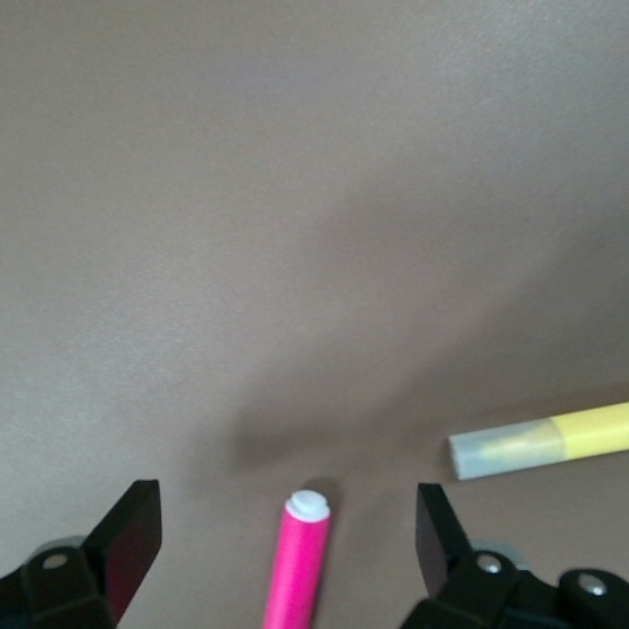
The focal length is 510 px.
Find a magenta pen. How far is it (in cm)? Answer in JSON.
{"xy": [300, 562], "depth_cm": 17.6}
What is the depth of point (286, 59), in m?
0.175
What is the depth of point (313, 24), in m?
0.174
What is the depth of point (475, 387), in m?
0.181
